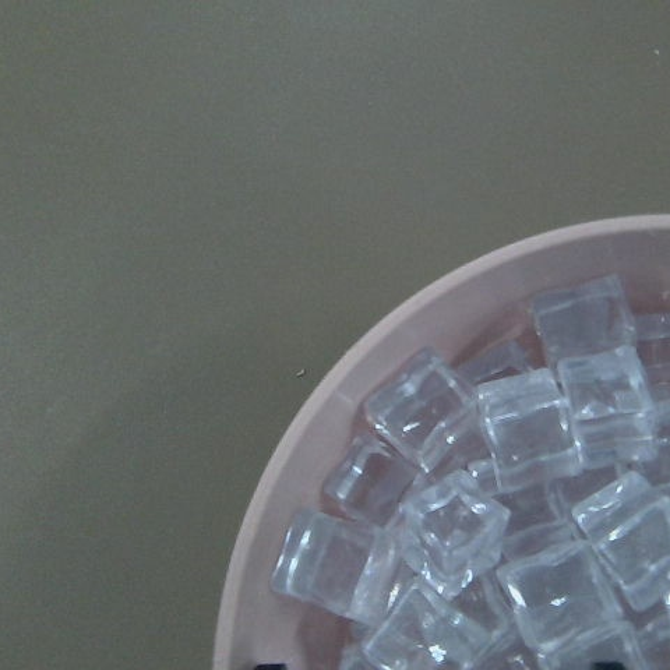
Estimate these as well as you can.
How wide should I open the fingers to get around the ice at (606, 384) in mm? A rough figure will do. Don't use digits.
twenty-one millimetres
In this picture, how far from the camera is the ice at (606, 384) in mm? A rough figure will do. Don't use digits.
one hundred sixty-nine millimetres
